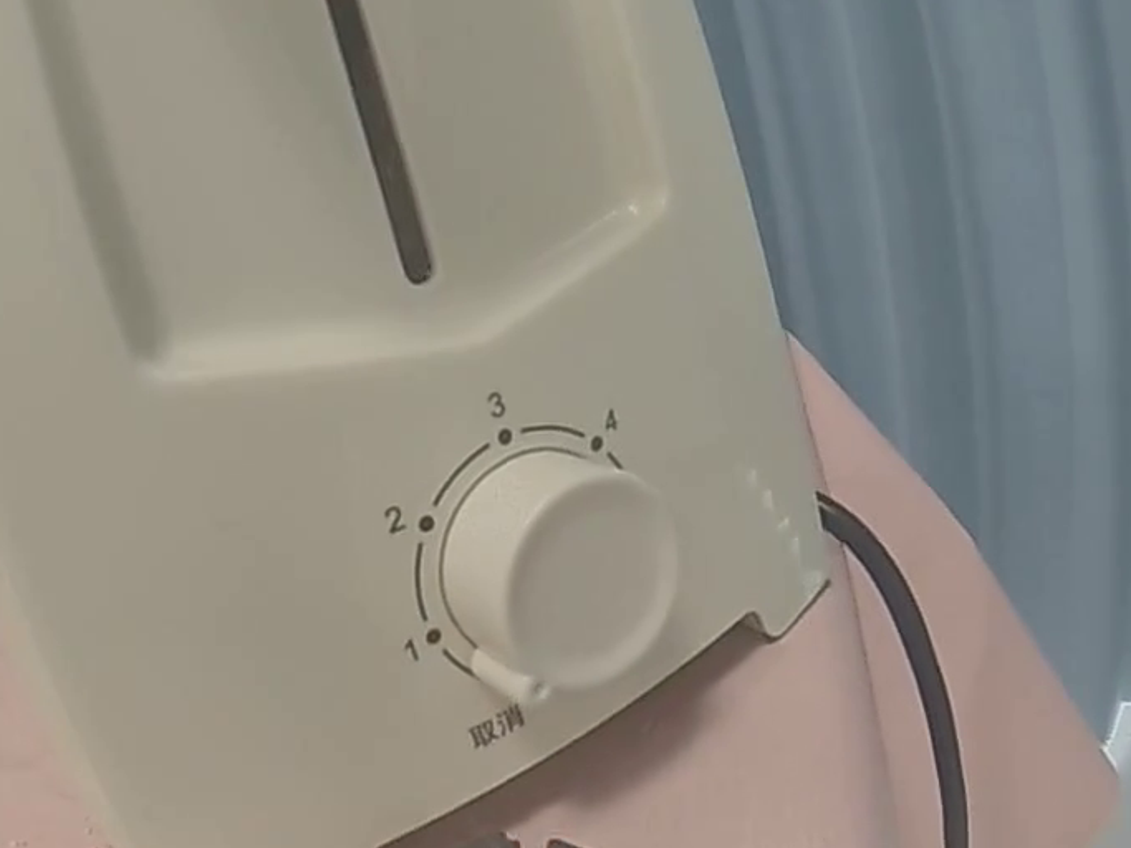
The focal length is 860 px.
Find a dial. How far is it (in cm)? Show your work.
Location: (557, 580)
Opposite edges: (520, 448), (599, 687)
Span in the image = sqrt((599 - 520)^2 + (687 - 448)^2) = 252 px
Real span: about 3.2 cm
Depth = focal length * real span / span in the image = 860 * 3.2 / 252 = 10.9 cm
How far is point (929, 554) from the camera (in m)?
0.278
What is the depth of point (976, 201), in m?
0.792
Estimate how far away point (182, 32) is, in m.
0.090
